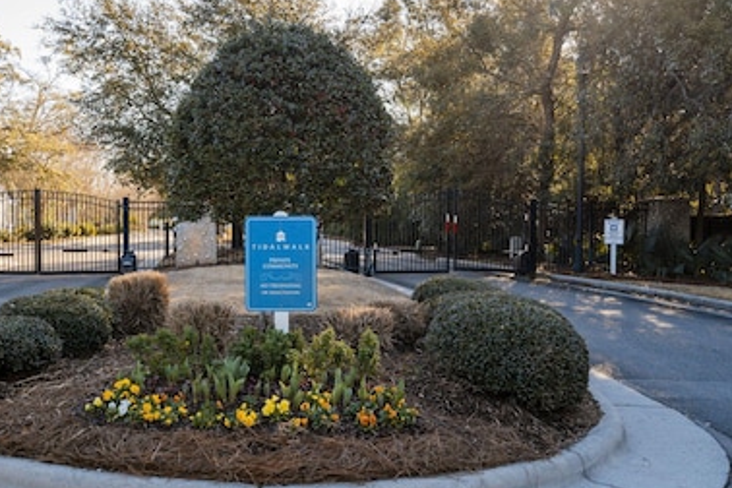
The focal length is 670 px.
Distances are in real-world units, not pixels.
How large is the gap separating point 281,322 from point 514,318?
1.73 m

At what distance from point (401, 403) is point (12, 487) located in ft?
7.74

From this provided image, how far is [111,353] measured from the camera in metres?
6.00

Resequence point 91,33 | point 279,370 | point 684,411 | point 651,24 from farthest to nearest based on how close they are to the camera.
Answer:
point 91,33 → point 651,24 → point 684,411 → point 279,370

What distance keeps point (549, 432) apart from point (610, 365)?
3671 millimetres

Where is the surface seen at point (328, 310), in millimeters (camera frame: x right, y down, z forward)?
(-408, 701, 7056)

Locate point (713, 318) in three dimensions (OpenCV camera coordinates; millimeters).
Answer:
(5599, 1222, 11779)

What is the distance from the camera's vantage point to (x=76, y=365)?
549cm

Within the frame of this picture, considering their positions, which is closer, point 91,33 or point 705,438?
point 705,438

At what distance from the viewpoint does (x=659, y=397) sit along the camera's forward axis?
6.52 m

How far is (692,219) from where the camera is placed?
69.3 ft

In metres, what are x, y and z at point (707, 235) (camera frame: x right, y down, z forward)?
(9.88, -0.24, 21.15)

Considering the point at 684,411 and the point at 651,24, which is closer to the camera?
the point at 684,411

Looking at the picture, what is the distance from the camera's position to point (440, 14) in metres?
28.1

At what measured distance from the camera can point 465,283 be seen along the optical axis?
24.3 ft

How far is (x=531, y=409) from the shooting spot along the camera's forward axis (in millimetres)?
4847

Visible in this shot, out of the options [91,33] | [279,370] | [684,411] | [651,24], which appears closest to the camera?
[279,370]

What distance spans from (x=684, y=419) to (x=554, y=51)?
18499 millimetres

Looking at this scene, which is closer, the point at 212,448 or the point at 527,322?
the point at 212,448

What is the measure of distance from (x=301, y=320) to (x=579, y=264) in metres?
13.7

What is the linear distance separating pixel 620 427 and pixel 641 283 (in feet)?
39.3

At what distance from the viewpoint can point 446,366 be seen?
5123 mm

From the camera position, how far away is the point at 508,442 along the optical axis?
4.23 metres
